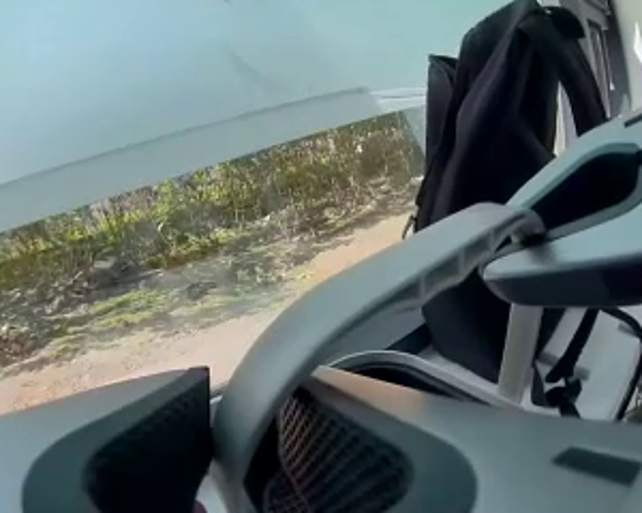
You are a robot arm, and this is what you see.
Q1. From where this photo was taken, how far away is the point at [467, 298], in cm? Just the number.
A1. 41.2

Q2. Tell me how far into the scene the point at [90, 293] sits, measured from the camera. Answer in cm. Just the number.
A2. 107.6

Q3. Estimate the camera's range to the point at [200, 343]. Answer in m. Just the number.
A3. 0.900

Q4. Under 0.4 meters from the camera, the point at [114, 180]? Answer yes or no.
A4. yes

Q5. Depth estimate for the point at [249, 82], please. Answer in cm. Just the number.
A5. 34.2

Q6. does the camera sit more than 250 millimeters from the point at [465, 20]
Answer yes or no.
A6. yes

